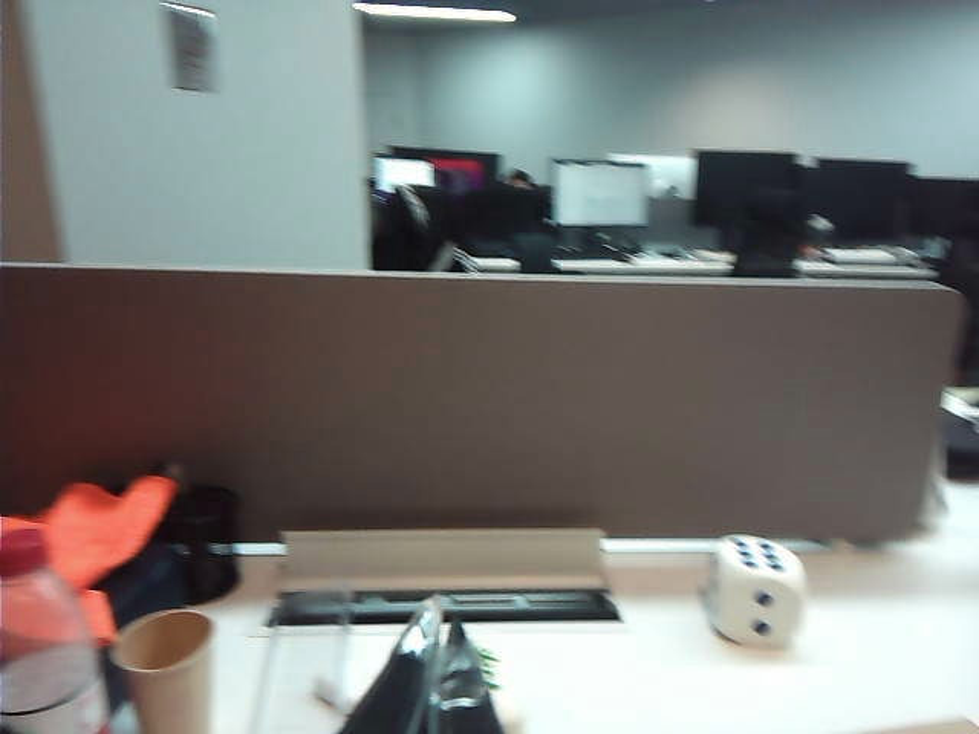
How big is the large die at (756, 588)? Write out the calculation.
True span ≈ 10.9 cm
Edges: (743, 642), (768, 539)
Span in the image = √((768 − 743)² + (642 − 539)²) = 106 px
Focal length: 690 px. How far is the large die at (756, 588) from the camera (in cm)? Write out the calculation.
Distance = focal length × true span ÷ span in the image = 690 × 10.9 ÷ 106 = 71.0 cm
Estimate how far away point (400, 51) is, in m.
2.917
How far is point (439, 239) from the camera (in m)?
1.940
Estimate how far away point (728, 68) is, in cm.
292.4
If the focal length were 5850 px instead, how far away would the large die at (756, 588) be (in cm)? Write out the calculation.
Distance = focal length × true span ÷ span in the image = 5850 × 10.9 ÷ 106 = 601.6 cm
